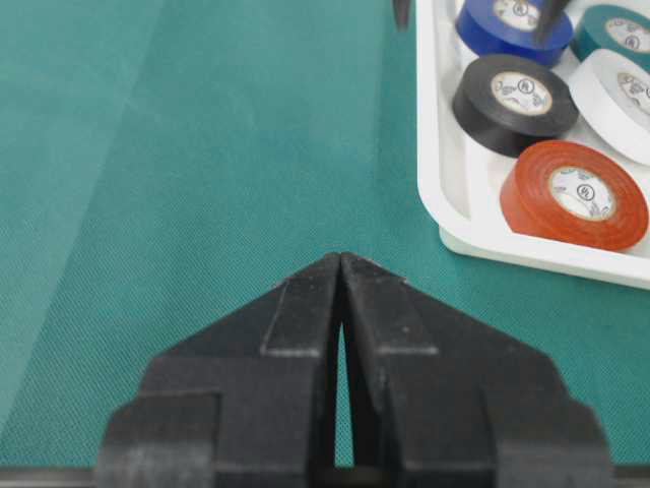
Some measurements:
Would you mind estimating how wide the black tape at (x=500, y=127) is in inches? 2.4 in
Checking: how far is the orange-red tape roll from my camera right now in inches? 12.1 in
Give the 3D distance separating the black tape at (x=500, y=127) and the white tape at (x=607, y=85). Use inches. 2.4 in
